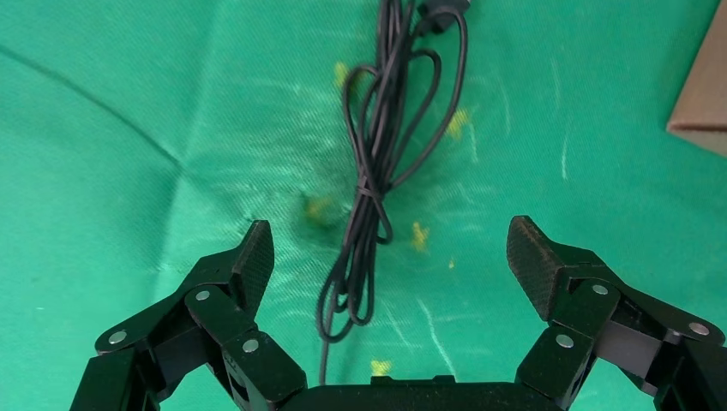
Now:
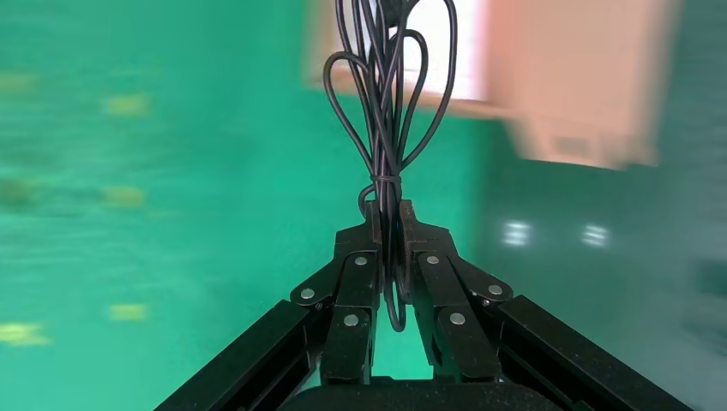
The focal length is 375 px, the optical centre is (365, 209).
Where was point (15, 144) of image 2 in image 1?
[341, 153]
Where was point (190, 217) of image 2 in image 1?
[480, 268]
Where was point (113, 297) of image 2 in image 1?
[378, 345]
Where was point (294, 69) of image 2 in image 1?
[651, 97]
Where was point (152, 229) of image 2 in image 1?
[439, 274]
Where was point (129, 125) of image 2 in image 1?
[456, 146]
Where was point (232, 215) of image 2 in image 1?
hidden
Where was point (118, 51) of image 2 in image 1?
[473, 51]
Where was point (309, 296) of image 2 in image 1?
on the gripper
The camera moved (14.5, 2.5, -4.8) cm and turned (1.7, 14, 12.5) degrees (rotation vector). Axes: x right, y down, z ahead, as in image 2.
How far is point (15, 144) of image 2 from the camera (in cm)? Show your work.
In image 1: (341, 153)
Lens distortion: small
Corrected for the turn = (341, 153) rotated by (-1.7, -14, -12.5) degrees = (235, 179)
Shift in x = 235 − 15 = 220 px
Pixels from centre = 235 − 365 = -130 px
Depth = (focal length × move right − pixels from centre × move ahead) / shift = (375 × 14.5 − (-130) × (-4.8)) / 220 = (5437.5 − 624) / 220 = 4813.5 / 220 = 21.9 cm
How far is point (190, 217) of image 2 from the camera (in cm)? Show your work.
In image 1: (480, 268)
Lens distortion: small
Corrected for the turn = (480, 268) rotated by (-1.7, -14, -12.5) degrees = (397, 261)
Shift in x = 397 − 190 = 207 px
Pixels from centre = 397 − 365 = 32 px
Depth = (focal length × move right − pixels from centre × move ahead) / shift = (375 × 14.5 − 32 × (-4.8)) / 207 = (5437.5 − (-153.6)) / 207 = 5591.1 / 207 = 27.0 cm
